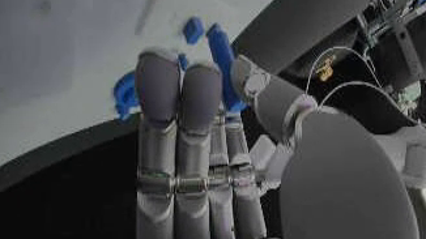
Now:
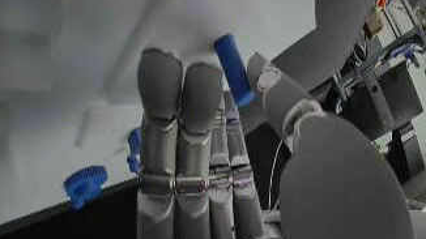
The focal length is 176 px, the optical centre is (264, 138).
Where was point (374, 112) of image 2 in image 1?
[402, 60]
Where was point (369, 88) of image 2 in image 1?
[397, 35]
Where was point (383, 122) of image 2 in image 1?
[411, 69]
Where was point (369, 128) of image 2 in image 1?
[396, 78]
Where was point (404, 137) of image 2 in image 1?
out of view
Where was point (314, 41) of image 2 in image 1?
out of view
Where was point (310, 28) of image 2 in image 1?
out of view
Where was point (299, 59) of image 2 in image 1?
out of view
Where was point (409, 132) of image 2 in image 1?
out of view
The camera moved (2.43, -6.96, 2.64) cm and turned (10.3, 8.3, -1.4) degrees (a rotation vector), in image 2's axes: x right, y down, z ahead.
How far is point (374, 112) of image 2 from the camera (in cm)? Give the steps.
In image 1: (402, 60)
Lens distortion: too large to triangulate
Estimated depth ~ 102.7 cm
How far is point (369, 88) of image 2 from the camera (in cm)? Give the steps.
In image 1: (397, 35)
Lens distortion: too large to triangulate
Estimated depth ~ 100.3 cm
